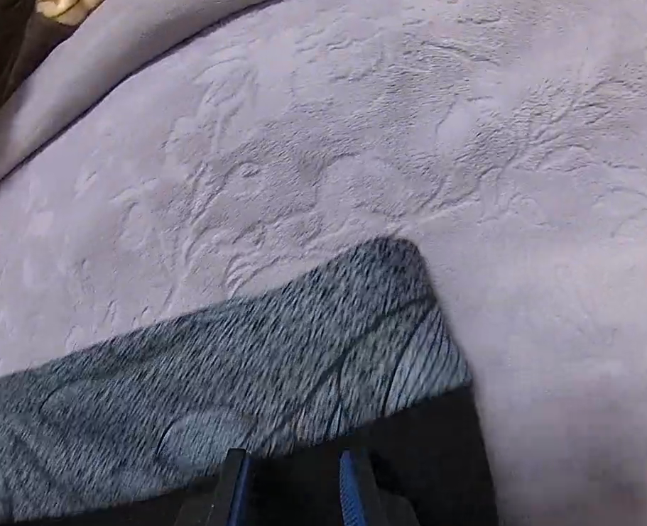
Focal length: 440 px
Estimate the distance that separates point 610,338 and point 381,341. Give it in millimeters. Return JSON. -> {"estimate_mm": 78}
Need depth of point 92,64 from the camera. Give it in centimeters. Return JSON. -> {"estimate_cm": 25.4}
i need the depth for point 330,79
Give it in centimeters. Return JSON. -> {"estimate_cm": 17.8}
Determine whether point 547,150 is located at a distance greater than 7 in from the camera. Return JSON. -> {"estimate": false}
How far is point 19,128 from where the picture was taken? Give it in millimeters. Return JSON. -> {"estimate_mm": 289}
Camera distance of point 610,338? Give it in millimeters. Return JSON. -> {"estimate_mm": 121}
